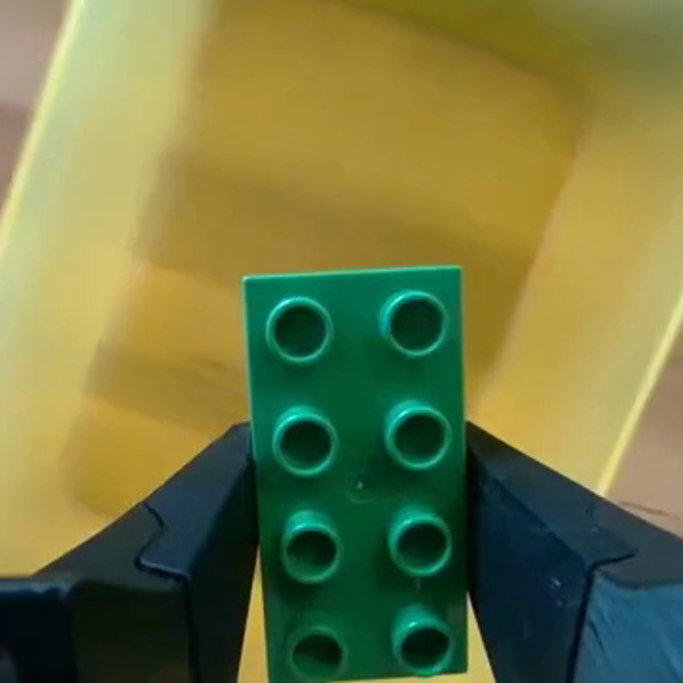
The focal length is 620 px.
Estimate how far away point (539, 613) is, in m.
0.07
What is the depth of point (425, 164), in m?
0.17
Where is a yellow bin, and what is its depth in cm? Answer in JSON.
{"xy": [515, 139], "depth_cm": 17.4}
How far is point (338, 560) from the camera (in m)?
0.09
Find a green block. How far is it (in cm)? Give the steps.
Pixel: (353, 332)
Opposite edges: (256, 479), (463, 470)
Apparent size = sqrt((463 - 256)^2 + (479 - 470)^2) = 207 px
Physical size ≈ 3.0 cm
Depth = focal length * physical size / apparent size = 620 * 3.0 / 207 = 9.0 cm
